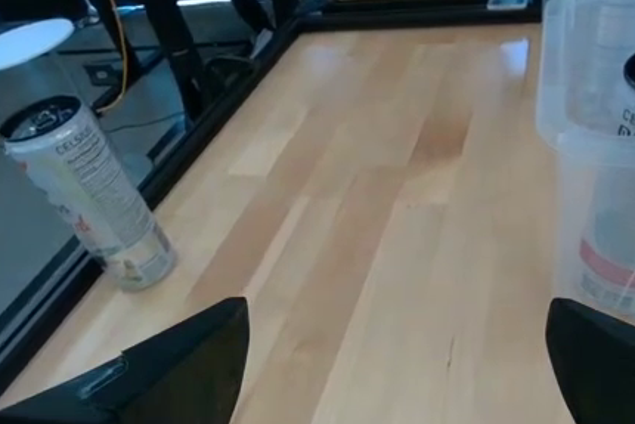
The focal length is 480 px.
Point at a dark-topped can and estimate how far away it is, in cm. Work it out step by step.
Location: (84, 189)
Opposite edges: (28, 106), (166, 272)
Apparent size = √((166 - 28)² + (272 - 106)²) = 216 px
Physical size ≈ 15.9 cm
Depth = focal length · physical size / apparent size = 480 · 15.9 / 216 = 35.3 cm
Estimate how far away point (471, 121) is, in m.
0.490
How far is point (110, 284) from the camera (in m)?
0.418
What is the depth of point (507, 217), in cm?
38.8
